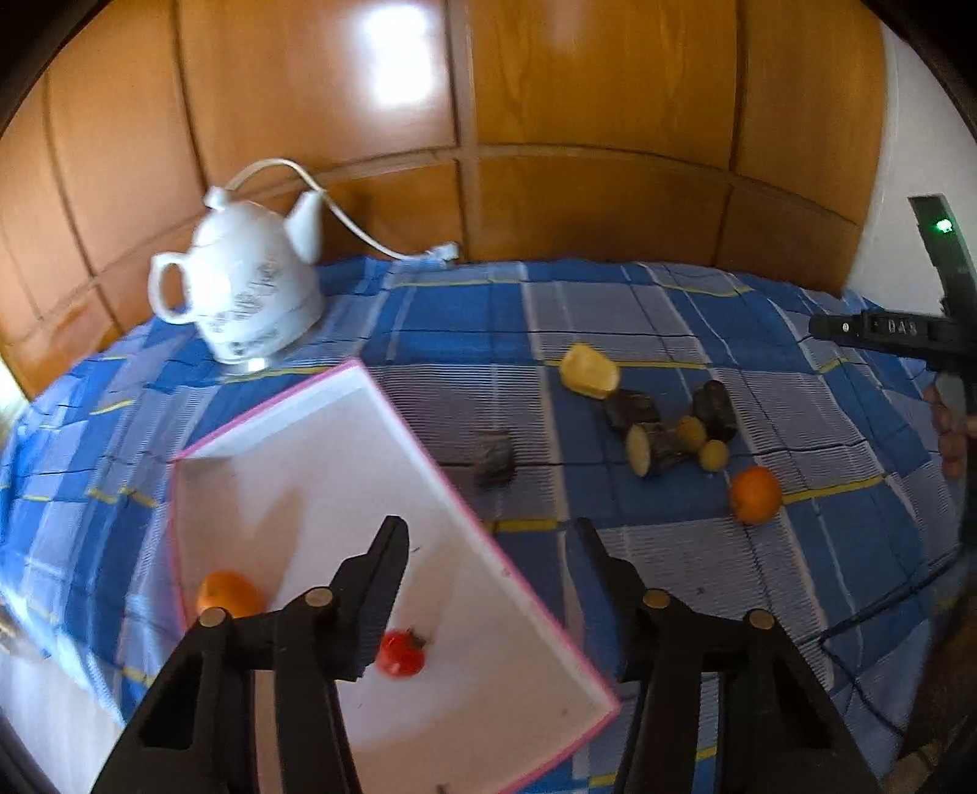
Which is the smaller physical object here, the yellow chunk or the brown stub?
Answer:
the brown stub
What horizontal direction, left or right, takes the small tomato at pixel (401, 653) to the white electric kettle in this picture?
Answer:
left
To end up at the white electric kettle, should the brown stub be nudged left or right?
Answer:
left
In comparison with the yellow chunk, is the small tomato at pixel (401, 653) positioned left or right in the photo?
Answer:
left
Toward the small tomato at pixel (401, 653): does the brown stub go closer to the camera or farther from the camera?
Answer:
closer
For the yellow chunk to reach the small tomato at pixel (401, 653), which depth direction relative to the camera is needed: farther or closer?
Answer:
closer
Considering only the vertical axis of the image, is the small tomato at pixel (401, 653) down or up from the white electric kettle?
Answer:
down
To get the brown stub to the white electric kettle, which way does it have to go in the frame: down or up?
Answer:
up
